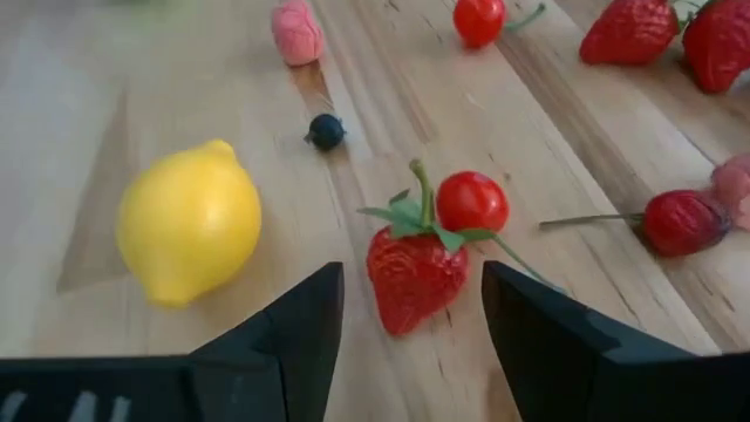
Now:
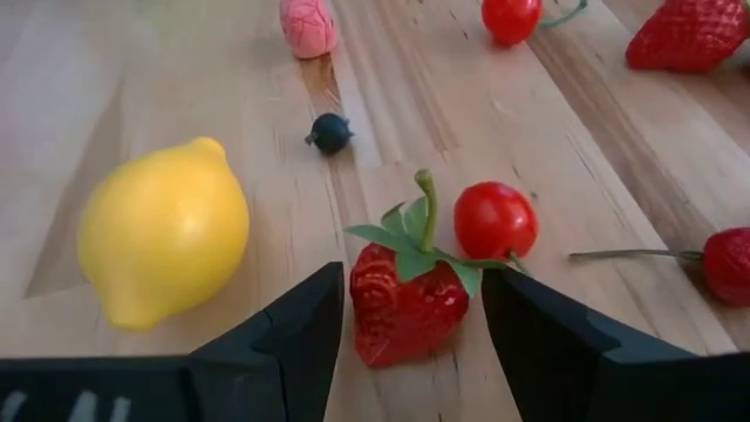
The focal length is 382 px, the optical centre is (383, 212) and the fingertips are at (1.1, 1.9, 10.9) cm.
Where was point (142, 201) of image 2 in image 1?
[170, 197]
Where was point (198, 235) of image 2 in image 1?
[221, 223]
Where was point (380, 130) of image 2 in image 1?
[369, 127]
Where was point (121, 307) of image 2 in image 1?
[160, 287]
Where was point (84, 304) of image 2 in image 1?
[114, 296]
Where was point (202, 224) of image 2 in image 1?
[223, 215]
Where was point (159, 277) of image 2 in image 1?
[191, 260]
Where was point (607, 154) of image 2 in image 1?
[566, 137]
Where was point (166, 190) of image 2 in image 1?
[190, 187]
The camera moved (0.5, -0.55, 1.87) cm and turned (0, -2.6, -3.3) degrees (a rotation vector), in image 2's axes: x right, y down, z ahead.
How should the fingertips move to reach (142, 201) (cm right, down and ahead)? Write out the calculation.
Same point in image 1: (170, 197)
Lens distortion: small
Corrected for the turn = (170, 197) rotated by (0, 2.6, 3.3) degrees = (193, 186)
Shift in x = 193 − 142 = 51 px
Pixels from centre = 193 − 383 = -190 px
Depth = (focal length × move right − pixels from centre × move ahead) ÷ shift = (382 × 0.5 − (-190) × 1.87) ÷ 51 = (191 − (-355.3)) ÷ 51 = 546.3 ÷ 51 = 10.7 cm
Right of the camera = (x − centre x) × depth ÷ focal length = (142 − 383) × 10.7 ÷ 382 = -6.8 cm
Down from the camera = (y − centre y) × depth ÷ focal length = (201 − 212) × 10.7 ÷ 382 = -0.3 cm
From the fingertips = (right, down, depth) − fingertips = (-6.8, -0.3, 10.7) − (1.1, 1.9, 10.9) = (-7.9, -2.2, -0.2) cm
Is that point where the fingertips would close? no
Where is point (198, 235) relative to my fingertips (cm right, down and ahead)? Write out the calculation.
Same point in image 1: (221, 223)
Lens distortion: small
Corrected for the turn = (221, 223) rotated by (0, 2.6, 3.3) degrees = (241, 214)
Shift in x = 241 − 198 = 43 px
Pixels from centre = 241 − 383 = -142 px
Depth = (focal length × move right − pixels from centre × move ahead) ÷ shift = (382 × 0.5 − (-142) × 1.87) ÷ 43 = (191 − (-265.54)) ÷ 43 = 456.54 ÷ 43 = 10.6 cm
Right of the camera = (x − centre x) × depth ÷ focal length = (198 − 383) × 10.6 ÷ 382 = -5.1 cm
Down from the camera = (y − centre y) × depth ÷ focal length = (235 − 212) × 10.6 ÷ 382 = 0.6 cm
From the fingertips = (right, down, depth) − fingertips = (-5.1, 0.6, 10.6) − (1.1, 1.9, 10.9) = (-6.2, -1.3, -0.3) cm
Is that point where the fingertips would close? no
